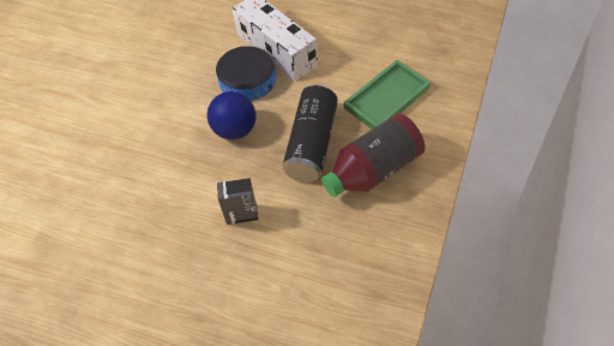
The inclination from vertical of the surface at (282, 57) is 1°.
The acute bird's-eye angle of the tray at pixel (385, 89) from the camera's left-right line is 44°.
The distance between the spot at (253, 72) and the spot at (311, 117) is 132 millimeters.
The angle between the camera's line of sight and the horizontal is 56°.
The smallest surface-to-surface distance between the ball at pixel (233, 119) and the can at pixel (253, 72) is 18 millimeters.
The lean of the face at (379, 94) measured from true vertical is 90°.
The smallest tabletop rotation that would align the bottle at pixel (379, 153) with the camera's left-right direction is 36°.
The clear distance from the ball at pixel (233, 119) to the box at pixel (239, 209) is 94 millimeters.
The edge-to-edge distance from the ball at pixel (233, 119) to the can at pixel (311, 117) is 53 millimeters.
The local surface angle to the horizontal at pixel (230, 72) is 0°.
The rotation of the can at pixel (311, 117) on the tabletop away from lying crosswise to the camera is 79°.
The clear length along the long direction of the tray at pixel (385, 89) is 106 millimeters.
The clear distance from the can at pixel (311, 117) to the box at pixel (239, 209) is 51 millimeters.
